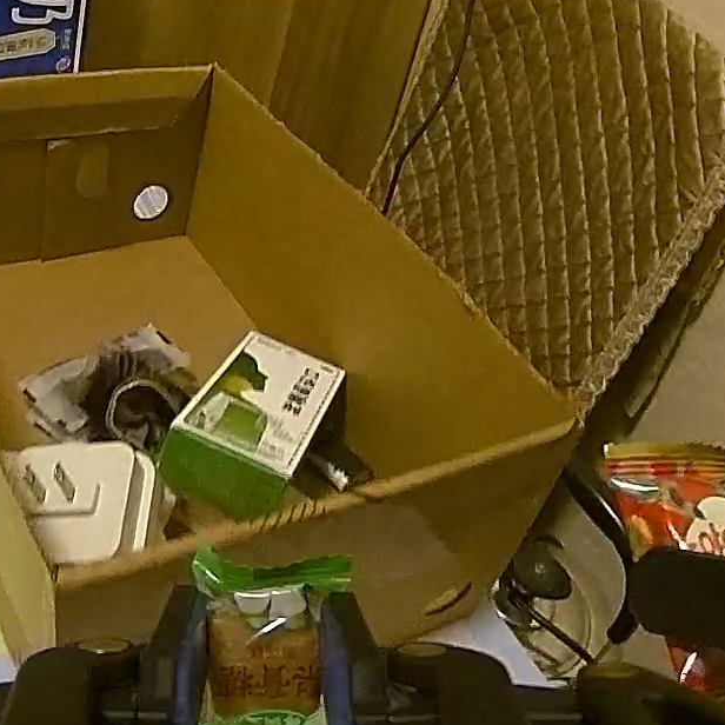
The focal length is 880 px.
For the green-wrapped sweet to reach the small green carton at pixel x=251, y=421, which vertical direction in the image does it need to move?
up
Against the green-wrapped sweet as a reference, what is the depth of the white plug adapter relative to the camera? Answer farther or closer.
farther
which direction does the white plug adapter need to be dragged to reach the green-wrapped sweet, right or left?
right
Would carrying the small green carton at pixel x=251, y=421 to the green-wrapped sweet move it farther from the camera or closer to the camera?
closer
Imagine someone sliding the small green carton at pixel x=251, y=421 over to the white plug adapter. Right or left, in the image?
left
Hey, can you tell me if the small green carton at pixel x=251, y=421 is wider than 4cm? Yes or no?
Yes.
